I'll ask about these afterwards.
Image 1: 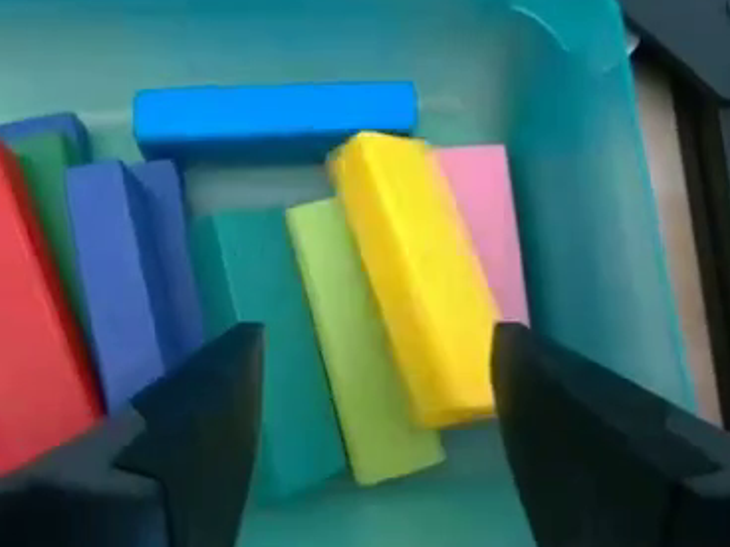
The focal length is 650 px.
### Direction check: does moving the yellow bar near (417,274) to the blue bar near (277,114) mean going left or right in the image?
left

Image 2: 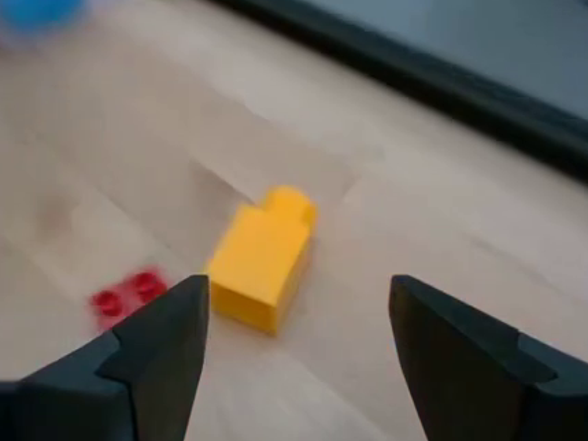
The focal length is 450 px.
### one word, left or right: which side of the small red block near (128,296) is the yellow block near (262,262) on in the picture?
right

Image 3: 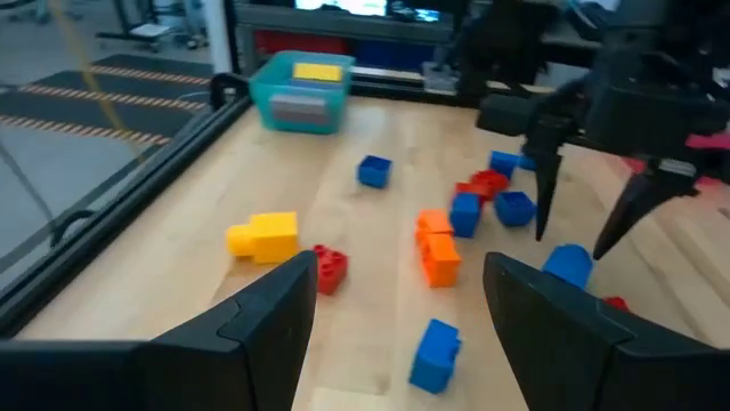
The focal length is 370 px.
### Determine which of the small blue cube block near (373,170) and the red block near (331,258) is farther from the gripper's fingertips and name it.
the small blue cube block

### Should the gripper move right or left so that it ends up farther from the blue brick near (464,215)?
left

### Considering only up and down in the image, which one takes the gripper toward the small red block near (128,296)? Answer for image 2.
down

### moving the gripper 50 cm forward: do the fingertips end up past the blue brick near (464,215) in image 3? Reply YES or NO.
YES

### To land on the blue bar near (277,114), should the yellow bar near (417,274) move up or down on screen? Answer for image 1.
up

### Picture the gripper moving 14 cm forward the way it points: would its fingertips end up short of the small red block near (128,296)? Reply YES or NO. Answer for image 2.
NO

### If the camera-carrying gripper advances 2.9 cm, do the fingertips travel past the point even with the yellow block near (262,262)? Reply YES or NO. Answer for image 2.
NO

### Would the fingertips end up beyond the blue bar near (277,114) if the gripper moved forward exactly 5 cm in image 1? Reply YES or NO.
NO

